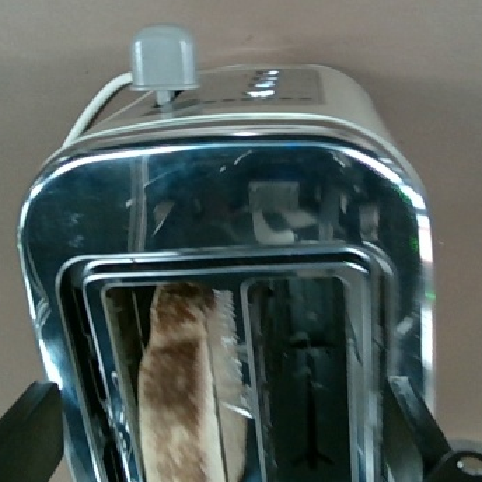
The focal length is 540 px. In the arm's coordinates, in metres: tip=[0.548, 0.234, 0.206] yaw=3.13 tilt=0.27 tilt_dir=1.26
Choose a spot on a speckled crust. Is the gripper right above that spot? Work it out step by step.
Speckled crust: at (177, 395)
Spot straight below the gripper: (240, 320)
Gap right in the image ≈ -0.016 m
Gap up in the image ≈ -0.005 m
Image right, in the arm's axes = (cos(yaw), sin(yaw)) = (cos(3.13), sin(3.13)) = (-1.000, 0.012)
Image up, in the arm's axes = (-sin(yaw), cos(yaw)) = (-0.012, -1.000)
Move = gap right × image right + gap up × image up = -0.016 × (-1.000, 0.012) + (-0.005) × (-0.012, -1.000) = (0.016, 0.005) m
Target = tip + move = (0.548, 0.234) + (0.016, 0.005) = (0.564, 0.239) m
Distance to move = √(0.016² + 0.005²) = 0.017 m
Lined up (within 0.02 m)? 0.017 < 0.02, so yes
